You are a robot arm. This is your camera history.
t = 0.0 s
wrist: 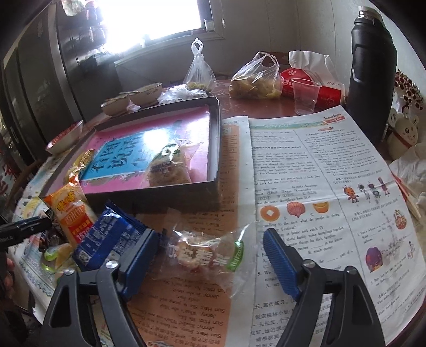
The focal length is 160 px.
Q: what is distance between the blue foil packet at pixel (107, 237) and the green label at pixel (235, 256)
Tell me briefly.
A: It's about 10.2 centimetres.
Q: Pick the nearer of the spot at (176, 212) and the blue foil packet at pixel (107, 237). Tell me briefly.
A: The blue foil packet at pixel (107, 237) is nearer.
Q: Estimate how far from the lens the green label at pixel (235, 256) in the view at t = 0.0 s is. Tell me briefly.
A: Maybe 11.7 centimetres.
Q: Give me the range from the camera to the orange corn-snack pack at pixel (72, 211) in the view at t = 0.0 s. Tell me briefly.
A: About 11.0 centimetres.
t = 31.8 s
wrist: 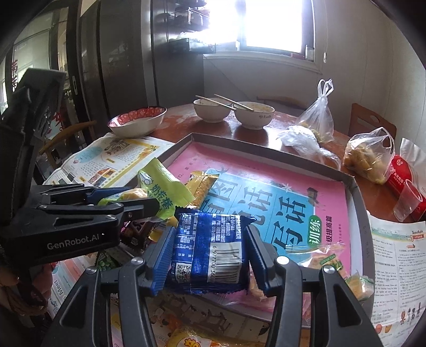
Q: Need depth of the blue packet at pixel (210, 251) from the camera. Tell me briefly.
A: Close to 10.5 centimetres.
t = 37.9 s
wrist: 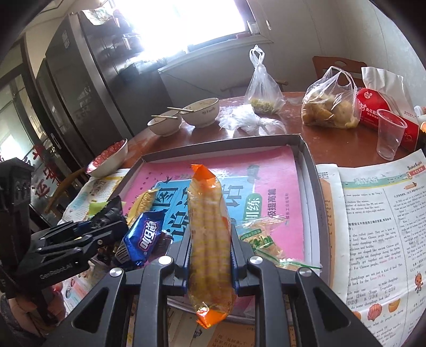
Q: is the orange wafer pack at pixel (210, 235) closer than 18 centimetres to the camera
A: Yes
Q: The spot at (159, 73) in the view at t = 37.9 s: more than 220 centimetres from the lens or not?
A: No
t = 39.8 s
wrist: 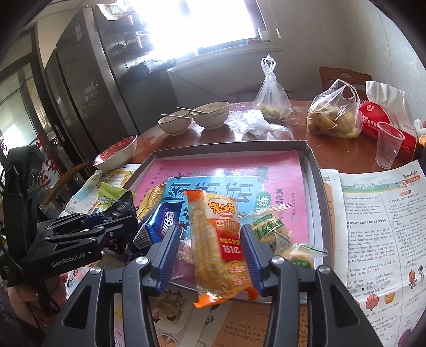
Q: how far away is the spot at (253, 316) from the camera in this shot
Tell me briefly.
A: Estimated at 11.3 centimetres.
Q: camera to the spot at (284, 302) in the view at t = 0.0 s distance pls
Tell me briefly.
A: About 8.9 centimetres.
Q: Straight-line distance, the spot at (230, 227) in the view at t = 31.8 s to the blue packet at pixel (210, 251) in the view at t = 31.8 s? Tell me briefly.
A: Best guess: 2.4 centimetres.
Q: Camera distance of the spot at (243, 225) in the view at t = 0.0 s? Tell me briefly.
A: 14.0 centimetres from the camera.
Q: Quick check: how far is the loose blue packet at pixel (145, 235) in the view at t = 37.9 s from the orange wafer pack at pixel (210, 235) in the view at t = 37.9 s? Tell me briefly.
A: I get 7.6 centimetres.
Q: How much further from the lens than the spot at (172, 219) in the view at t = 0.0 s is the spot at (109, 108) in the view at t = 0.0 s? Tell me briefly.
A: It's 26.1 centimetres deeper.
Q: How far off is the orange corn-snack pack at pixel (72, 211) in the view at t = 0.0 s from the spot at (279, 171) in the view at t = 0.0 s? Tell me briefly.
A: Close to 22.6 centimetres.
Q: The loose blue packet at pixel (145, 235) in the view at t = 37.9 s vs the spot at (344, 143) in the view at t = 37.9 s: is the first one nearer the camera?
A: Yes
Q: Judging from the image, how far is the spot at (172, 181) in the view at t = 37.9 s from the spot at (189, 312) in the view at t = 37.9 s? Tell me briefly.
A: Around 20.4 centimetres, point to point.
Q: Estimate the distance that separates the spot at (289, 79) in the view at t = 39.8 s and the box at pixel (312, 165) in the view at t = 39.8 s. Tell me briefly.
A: About 111.9 centimetres apart.
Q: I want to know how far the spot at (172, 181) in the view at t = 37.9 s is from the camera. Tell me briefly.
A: The spot at (172, 181) in the view at t = 37.9 s sits about 26.5 centimetres away.
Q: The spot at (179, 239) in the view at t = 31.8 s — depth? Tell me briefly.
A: Looks like 11.4 centimetres.
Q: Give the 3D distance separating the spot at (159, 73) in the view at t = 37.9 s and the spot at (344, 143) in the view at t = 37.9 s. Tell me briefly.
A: It comes to 137.0 centimetres.
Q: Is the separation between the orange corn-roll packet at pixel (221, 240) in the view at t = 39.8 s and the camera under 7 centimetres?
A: No
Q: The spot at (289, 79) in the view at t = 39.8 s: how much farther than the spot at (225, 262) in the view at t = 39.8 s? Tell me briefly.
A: Close to 80.1 centimetres.
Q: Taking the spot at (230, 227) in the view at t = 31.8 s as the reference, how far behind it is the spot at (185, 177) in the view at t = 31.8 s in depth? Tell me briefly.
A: Approximately 12.5 centimetres.
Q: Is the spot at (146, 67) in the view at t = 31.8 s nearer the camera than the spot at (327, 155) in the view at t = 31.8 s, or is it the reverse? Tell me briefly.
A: The spot at (327, 155) in the view at t = 31.8 s is closer to the camera.
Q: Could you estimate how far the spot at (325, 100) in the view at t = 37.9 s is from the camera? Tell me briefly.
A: Roughly 24.0 centimetres.
